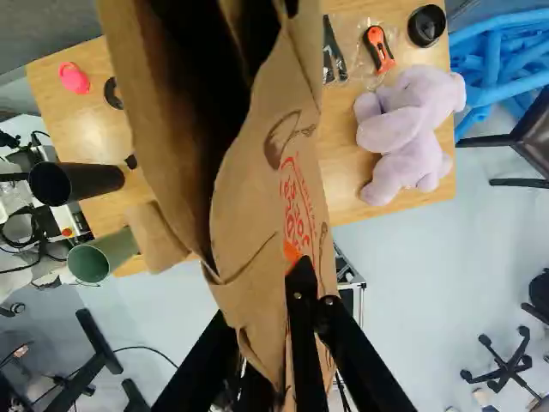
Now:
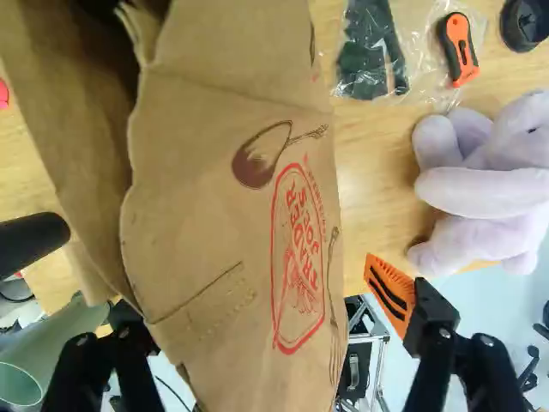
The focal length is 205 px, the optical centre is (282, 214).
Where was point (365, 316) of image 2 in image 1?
[348, 273]
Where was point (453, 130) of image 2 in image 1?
[377, 99]
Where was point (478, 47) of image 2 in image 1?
[392, 46]
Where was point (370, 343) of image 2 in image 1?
[351, 290]
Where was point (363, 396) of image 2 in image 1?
hidden
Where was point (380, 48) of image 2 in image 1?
[327, 51]
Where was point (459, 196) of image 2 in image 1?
[376, 136]
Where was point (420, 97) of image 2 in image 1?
[356, 82]
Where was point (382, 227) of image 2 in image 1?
[341, 174]
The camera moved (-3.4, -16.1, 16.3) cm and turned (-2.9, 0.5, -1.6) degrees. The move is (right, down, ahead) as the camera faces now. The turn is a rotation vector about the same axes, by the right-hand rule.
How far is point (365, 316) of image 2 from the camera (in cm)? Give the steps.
In image 1: (348, 273)
Lens distortion: small
Corrected for the turn = (348, 273) rotated by (2.9, -0.5, 1.6) degrees = (344, 264)
Shift in y = 264 − 316 = -52 px
Pixels from centre = 264 − 214 = 50 px
Depth = (focal length × move down − pixels from centre × move ahead) ÷ shift = (205 × (-16.1) − 50 × 16.3) ÷ (-52) = (-3300.5 − 815) ÷ (-52) = -4115.5 ÷ (-52) = 79.1 cm
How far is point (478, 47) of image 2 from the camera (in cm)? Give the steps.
In image 1: (392, 46)
Lens distortion: too large to triangulate
Depth by eye ≈ 31.2 cm
